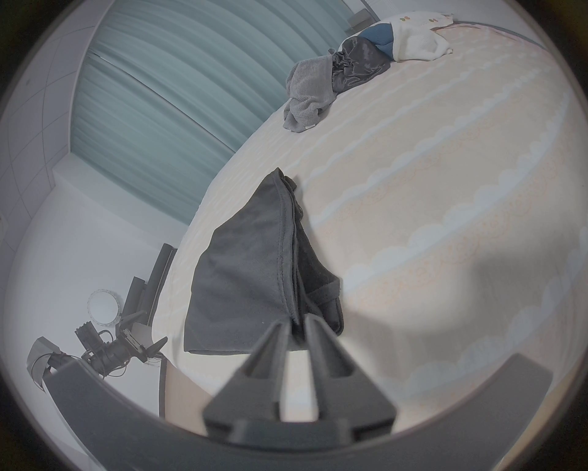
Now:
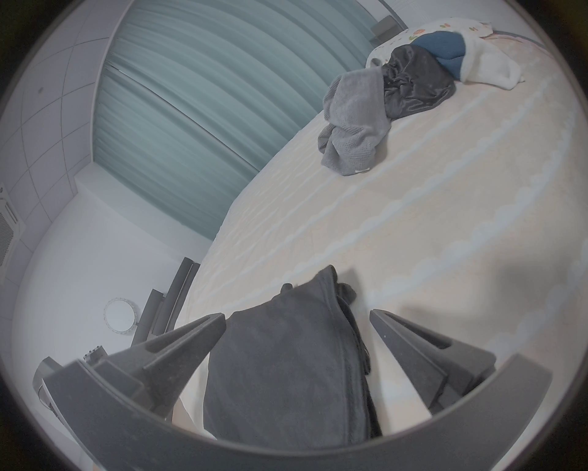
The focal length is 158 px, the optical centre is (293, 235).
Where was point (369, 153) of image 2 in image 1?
[312, 112]
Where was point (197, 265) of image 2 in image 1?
[175, 250]
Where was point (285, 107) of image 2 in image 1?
[261, 91]
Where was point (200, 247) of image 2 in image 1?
[178, 232]
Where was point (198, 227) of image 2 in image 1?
[176, 213]
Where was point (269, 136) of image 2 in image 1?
[245, 119]
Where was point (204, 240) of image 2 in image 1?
[182, 225]
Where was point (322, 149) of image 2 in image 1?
[285, 117]
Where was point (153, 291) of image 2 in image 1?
[135, 278]
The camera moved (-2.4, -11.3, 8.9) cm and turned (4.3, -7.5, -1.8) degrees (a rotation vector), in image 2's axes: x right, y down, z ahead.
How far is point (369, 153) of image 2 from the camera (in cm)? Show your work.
Same point in image 1: (312, 112)
Lens distortion: too large to triangulate
Depth by eye ≈ 19.8 cm
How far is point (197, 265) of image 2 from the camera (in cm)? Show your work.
Same point in image 1: (175, 250)
Lens distortion: too large to triangulate
Depth by eye ≈ 221.1 cm
